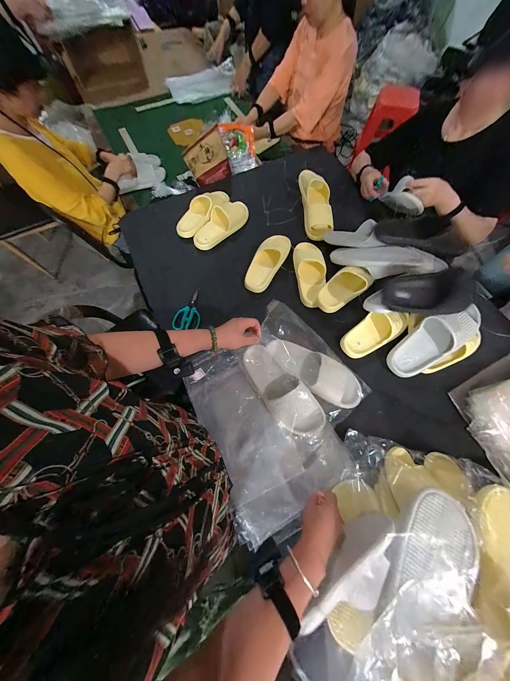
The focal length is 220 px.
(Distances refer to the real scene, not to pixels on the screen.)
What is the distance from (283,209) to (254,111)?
29.10 inches

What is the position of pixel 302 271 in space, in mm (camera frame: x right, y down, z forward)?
(160, -230, 724)

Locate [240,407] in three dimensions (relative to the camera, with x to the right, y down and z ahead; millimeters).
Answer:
(-39, 186, 602)

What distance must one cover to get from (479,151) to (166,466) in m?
1.385

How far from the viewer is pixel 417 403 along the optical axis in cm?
60.4

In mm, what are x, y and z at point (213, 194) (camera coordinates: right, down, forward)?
(-168, -583, 870)

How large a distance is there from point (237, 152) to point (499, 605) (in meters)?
1.404

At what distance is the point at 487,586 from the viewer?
1.077ft

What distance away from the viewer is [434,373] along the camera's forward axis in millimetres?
625

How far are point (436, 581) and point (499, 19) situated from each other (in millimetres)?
1199

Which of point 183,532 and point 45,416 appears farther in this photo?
point 183,532

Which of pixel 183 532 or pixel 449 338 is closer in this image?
pixel 183 532

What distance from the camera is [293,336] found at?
2.136 ft

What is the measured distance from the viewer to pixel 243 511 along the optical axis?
506mm

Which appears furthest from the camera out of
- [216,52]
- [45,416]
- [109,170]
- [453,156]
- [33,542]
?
[216,52]

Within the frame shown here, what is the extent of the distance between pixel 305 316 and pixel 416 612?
2.025 ft

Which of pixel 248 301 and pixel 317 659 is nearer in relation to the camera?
pixel 317 659

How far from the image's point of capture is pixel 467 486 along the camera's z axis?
459 mm

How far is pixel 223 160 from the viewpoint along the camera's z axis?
923mm

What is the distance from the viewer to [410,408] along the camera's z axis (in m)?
0.601

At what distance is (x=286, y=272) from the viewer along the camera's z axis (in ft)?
2.418

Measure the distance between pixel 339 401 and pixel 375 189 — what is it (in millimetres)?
731

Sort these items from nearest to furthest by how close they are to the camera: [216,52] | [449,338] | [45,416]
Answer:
[45,416] → [449,338] → [216,52]
